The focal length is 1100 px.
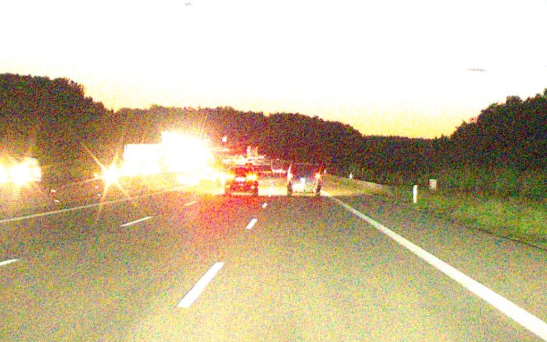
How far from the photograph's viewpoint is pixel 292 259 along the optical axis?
20339 mm

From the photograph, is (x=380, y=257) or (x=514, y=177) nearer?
(x=380, y=257)

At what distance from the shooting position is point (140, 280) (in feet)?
52.9

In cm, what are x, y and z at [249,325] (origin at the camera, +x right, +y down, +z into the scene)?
(-25, 153, 1148)

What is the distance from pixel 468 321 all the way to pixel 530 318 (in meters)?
0.83

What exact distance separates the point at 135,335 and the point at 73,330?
683 mm

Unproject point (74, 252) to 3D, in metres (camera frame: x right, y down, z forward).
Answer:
(-3.82, 1.48, 21.40)

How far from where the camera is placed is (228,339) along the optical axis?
1042cm

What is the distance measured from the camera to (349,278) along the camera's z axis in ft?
54.7

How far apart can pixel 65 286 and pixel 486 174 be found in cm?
6597

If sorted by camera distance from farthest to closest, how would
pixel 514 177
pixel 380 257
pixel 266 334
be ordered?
pixel 514 177
pixel 380 257
pixel 266 334

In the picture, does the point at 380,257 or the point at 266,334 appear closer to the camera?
the point at 266,334

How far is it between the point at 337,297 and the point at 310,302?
2.22ft

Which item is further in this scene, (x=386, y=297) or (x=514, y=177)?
(x=514, y=177)

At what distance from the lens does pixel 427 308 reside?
42.5 ft

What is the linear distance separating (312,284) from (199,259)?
4877mm

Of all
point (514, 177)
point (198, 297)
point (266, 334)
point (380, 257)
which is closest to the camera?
point (266, 334)

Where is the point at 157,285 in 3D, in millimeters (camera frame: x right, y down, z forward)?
(-1598, 1508, 15433)

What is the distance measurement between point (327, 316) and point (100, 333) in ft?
8.77

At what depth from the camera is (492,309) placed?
515 inches

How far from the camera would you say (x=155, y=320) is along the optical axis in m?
11.9

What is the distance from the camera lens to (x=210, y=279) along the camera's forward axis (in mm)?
16337

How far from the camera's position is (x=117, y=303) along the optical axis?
13226 mm
